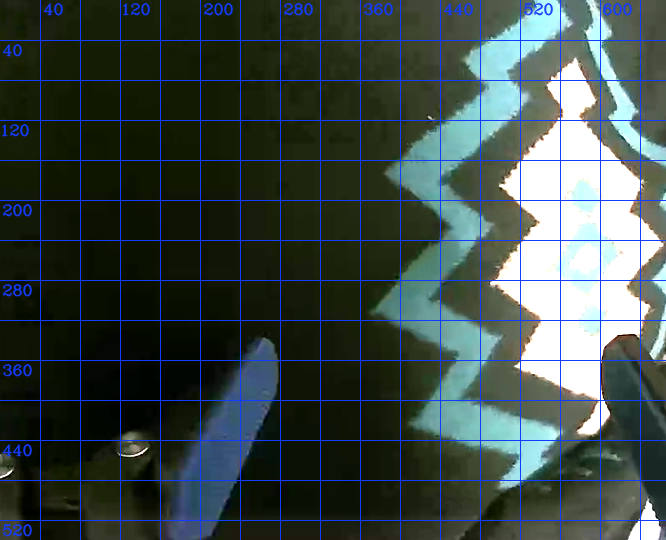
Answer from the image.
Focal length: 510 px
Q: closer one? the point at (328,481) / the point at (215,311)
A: the point at (215,311)
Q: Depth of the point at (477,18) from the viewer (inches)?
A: 6.3 inches
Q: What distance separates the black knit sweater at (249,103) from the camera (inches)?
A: 5.0 inches
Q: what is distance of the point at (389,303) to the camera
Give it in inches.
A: 6.2 inches
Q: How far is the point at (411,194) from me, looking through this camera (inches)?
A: 6.2 inches
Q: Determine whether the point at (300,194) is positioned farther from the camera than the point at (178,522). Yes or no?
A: yes
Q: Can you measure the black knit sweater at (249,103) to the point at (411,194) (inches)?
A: 2.3 inches
